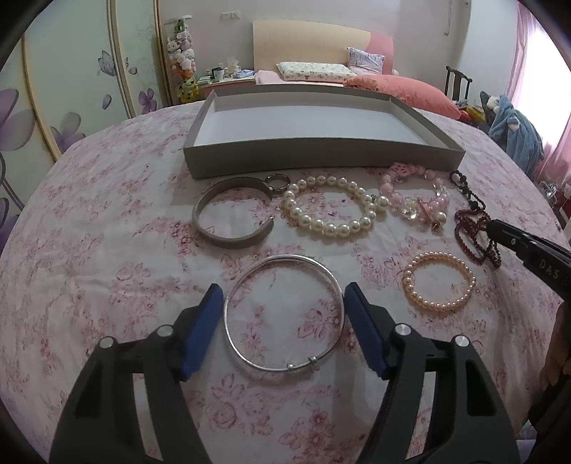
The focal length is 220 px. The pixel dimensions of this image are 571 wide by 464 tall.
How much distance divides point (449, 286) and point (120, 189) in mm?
319

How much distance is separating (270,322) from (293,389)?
0.133 ft

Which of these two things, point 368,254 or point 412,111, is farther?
point 412,111

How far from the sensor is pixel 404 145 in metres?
0.185

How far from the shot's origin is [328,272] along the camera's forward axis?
0.438 feet

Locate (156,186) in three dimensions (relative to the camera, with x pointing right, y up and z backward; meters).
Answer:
(-0.126, 0.045, -0.186)

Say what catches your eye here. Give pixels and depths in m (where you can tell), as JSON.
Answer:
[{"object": "thin silver bangle", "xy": [285, 314]}, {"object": "shallow grey cardboard tray", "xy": [321, 162], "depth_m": 0.196}]

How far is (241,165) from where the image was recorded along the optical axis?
0.607ft

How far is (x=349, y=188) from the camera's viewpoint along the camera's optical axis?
181 millimetres

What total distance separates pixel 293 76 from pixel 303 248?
5.927ft

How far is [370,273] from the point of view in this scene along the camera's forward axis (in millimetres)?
135

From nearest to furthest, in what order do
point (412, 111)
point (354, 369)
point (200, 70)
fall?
point (354, 369)
point (412, 111)
point (200, 70)

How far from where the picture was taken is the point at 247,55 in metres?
1.566

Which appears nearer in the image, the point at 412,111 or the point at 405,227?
the point at 405,227

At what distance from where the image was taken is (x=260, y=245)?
14.7 cm

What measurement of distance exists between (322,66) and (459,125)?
166.3cm

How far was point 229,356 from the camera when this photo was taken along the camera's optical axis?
101 mm

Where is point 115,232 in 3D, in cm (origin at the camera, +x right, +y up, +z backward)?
(-14.8, 0.0, -14.9)
